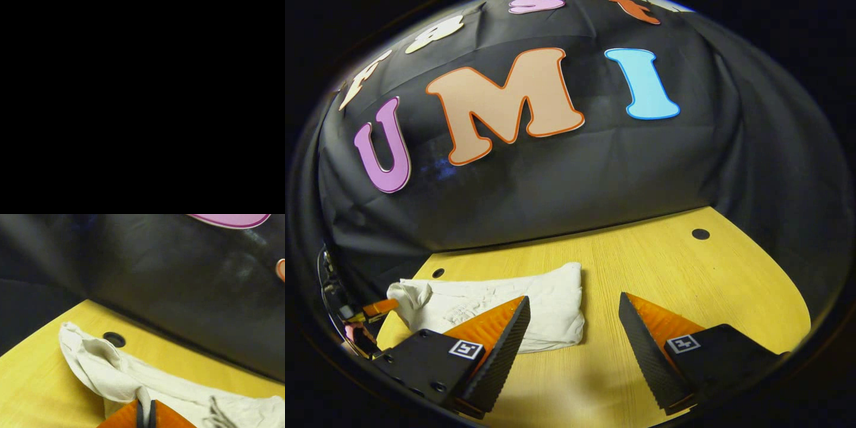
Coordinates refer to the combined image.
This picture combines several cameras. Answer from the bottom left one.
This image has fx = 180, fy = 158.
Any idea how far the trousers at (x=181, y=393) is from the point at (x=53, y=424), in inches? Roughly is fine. About 8 in, straight-line.
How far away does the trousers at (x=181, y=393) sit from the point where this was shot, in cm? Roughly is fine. 27 cm or so.
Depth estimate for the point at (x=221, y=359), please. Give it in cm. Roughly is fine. 48 cm.
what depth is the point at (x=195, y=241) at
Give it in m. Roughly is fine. That's 0.32 m.
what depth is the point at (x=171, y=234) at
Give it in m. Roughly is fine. Looks like 0.32 m.
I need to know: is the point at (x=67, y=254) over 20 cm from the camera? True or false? True.
